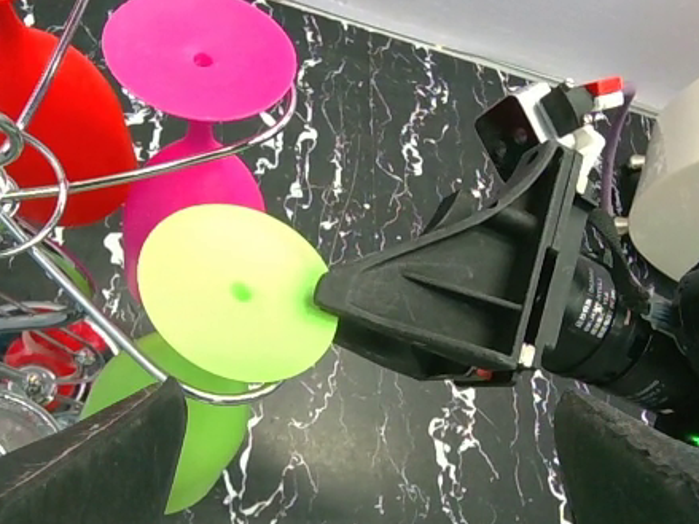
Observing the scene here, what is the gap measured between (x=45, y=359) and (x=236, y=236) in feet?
1.066

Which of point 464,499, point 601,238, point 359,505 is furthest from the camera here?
point 464,499

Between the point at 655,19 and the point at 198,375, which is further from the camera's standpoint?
the point at 655,19

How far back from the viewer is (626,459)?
0.099 meters

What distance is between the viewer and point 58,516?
0.294 ft

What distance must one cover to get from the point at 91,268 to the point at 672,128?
672 millimetres

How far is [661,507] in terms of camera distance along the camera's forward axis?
0.282 ft

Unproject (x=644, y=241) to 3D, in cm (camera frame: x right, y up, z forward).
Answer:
(37.5, 2.6, 78.1)

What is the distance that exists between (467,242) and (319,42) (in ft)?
1.849

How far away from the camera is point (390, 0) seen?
79.9cm

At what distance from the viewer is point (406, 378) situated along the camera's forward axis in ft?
2.028

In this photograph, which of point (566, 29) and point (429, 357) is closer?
point (429, 357)

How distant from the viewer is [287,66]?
0.261 metres

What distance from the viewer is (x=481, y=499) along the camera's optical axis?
59.5 centimetres

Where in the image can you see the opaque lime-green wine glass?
(234, 293)

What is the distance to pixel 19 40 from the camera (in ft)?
0.956

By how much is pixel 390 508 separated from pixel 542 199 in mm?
393

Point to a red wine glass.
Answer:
(43, 107)

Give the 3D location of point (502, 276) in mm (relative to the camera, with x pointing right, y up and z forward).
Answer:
(64, -6, 261)

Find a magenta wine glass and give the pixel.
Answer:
(180, 196)
